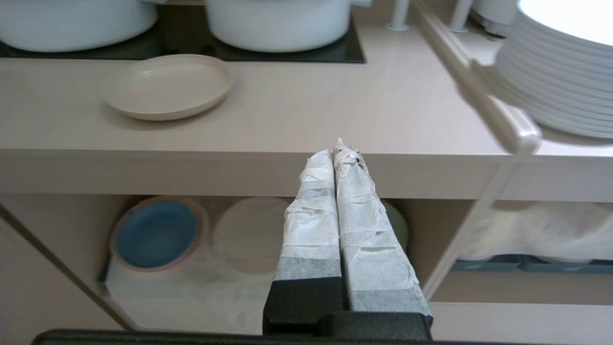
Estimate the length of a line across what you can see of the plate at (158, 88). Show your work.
True size ≈ 20.1 cm
Edges: (102, 96), (235, 79)
Size in pixels = √((235 − 102)² + (96 − 79)²) = 134 px
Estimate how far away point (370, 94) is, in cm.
51.4
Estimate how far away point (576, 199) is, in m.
0.482
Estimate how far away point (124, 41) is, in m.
0.648
